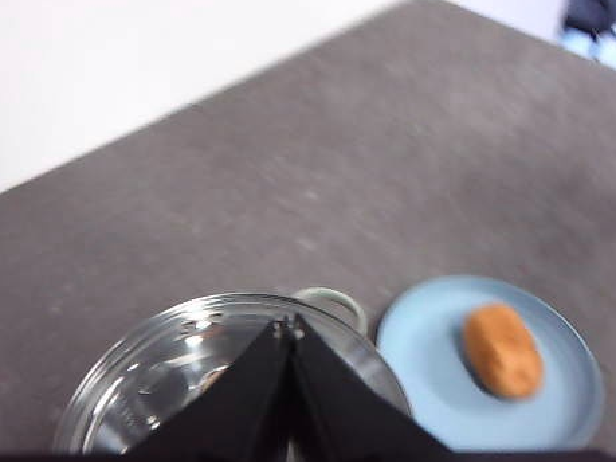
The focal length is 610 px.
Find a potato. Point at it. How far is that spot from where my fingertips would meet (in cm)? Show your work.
Where the fingertips would meet: pixel (287, 334), depth ≈ 13.3 cm
Potato: pixel (499, 345), depth ≈ 54.3 cm
Ahead = object depth − fingertip depth = 54.3 − 13.3 = 41.0 cm
Right of the fingertips ≈ 18.9 cm
Down from the fingertips ≈ 9.2 cm
Straight-line distance = √(ahead² + right² + down²) = √(41.0² + 18.9² + 9.2²) = 46.1 cm
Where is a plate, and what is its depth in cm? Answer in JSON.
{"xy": [419, 339], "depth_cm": 61.2}
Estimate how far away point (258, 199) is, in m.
0.776
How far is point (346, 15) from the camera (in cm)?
106.0
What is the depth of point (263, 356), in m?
0.108
